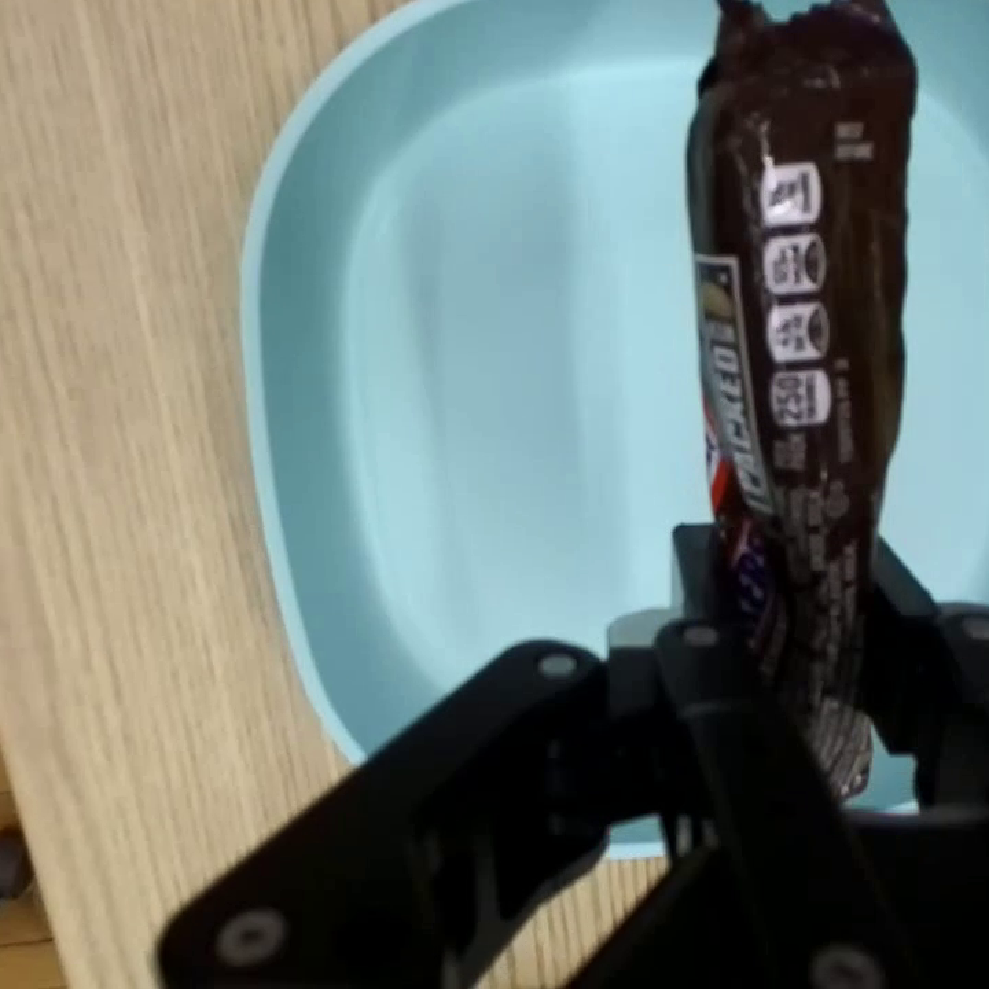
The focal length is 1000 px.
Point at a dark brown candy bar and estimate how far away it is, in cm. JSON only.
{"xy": [811, 77], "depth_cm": 11.5}
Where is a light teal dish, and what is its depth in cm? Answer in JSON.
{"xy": [474, 414], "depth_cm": 22.7}
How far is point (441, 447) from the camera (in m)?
0.228
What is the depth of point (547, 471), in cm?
23.2
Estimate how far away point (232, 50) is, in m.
0.205
